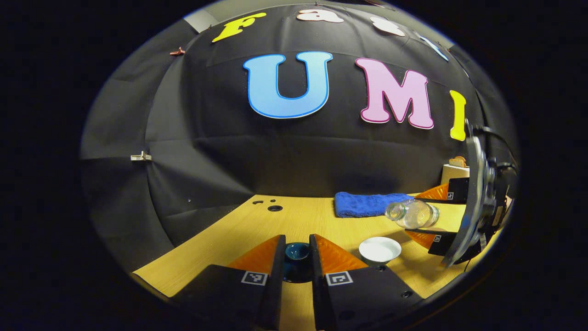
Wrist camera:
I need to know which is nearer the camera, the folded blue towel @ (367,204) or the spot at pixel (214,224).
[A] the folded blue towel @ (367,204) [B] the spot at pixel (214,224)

B

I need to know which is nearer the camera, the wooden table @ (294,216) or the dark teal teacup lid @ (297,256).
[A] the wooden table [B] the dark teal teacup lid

B

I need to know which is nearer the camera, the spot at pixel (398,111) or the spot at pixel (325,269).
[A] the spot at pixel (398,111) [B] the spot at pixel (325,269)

B

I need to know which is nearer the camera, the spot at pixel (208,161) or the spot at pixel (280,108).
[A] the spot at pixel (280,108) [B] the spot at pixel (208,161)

A

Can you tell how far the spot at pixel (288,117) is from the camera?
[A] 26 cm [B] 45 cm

B

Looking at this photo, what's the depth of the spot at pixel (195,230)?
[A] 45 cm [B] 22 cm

A

